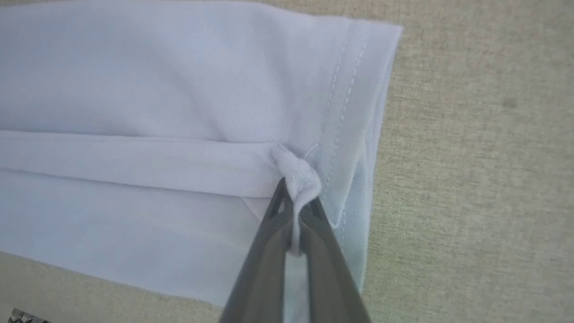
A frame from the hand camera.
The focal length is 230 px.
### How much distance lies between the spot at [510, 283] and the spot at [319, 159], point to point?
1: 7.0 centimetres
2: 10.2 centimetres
2

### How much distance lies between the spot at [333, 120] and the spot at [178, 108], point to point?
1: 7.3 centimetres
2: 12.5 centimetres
1

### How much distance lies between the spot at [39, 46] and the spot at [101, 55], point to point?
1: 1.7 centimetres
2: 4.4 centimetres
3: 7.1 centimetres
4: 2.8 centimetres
2

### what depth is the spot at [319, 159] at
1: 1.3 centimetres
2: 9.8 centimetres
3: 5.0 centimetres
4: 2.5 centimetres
2

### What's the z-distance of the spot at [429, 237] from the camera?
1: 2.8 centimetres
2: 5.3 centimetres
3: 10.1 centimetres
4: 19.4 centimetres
3

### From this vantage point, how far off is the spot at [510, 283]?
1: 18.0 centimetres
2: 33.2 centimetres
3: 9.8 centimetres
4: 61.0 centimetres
3

